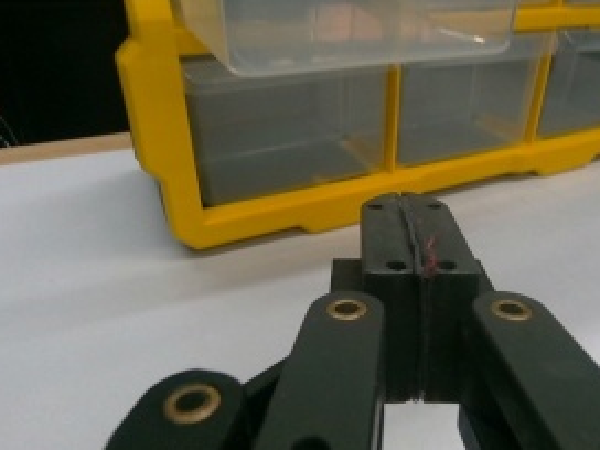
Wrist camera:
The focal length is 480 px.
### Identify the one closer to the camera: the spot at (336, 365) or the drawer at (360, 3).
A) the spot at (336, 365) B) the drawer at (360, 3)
A

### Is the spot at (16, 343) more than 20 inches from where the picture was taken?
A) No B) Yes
A

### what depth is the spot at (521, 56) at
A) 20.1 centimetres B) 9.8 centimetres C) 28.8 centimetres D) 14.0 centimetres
C

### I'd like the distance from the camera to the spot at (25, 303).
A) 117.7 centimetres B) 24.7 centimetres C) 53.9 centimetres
B

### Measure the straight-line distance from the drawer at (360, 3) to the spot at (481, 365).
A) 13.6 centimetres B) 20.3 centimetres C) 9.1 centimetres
A

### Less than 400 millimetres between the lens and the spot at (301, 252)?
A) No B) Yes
B

